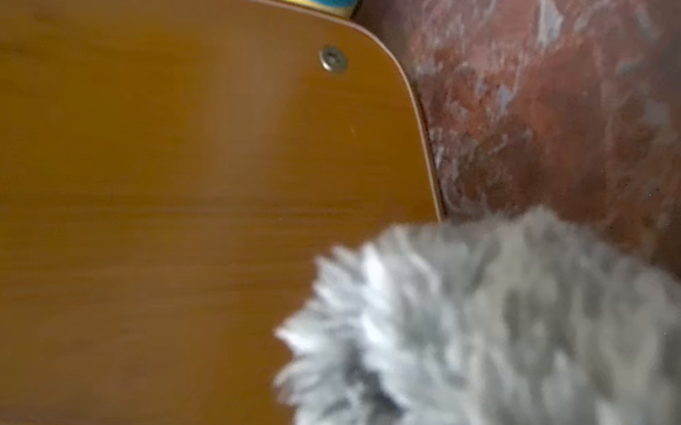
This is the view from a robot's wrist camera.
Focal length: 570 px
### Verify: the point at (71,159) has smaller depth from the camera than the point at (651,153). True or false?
false

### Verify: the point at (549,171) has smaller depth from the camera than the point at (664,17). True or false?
false

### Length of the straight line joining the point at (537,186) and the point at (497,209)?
1.3 cm

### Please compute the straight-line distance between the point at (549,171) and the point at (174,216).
6.5 cm

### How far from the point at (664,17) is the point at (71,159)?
9.5 cm

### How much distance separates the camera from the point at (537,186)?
10.3 cm

